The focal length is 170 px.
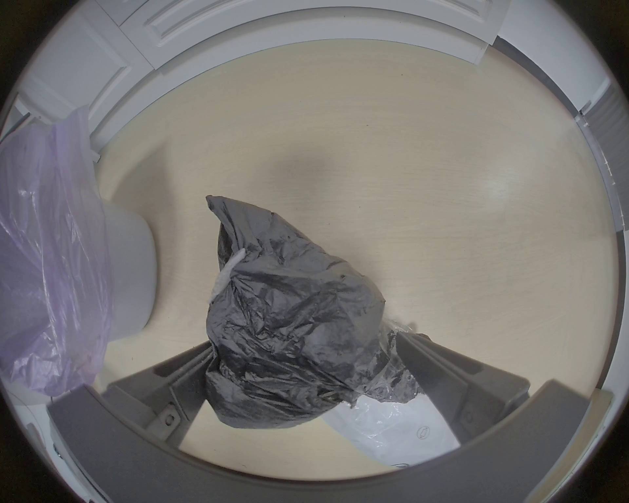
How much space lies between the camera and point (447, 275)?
131 mm

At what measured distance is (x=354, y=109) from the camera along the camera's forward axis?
16.6 centimetres

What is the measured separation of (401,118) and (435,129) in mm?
44

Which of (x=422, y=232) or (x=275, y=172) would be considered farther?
(x=275, y=172)

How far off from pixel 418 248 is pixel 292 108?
221mm

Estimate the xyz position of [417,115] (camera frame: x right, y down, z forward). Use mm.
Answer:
(129, -171, 157)

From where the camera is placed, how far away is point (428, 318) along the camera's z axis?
0.421 feet

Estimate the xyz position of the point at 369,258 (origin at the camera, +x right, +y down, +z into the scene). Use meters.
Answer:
(0.047, 0.005, 0.142)

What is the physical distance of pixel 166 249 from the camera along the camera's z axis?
0.561 feet

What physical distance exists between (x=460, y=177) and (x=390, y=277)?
140mm

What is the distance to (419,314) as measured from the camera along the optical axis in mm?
130

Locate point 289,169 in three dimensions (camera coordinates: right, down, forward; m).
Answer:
(-0.026, -0.084, 0.163)

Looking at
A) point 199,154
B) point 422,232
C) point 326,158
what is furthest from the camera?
point 199,154

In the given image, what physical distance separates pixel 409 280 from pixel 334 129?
17.5 centimetres

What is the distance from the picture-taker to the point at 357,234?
0.146 m

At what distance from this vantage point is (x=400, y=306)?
0.133 meters

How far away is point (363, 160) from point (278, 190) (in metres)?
0.090

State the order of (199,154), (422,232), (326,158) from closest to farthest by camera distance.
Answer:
(422,232) → (326,158) → (199,154)

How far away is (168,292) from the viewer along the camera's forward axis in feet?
0.534

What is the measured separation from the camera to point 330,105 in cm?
17.1

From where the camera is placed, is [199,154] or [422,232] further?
[199,154]

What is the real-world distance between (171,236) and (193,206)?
48 mm

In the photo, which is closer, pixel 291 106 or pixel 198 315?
pixel 198 315
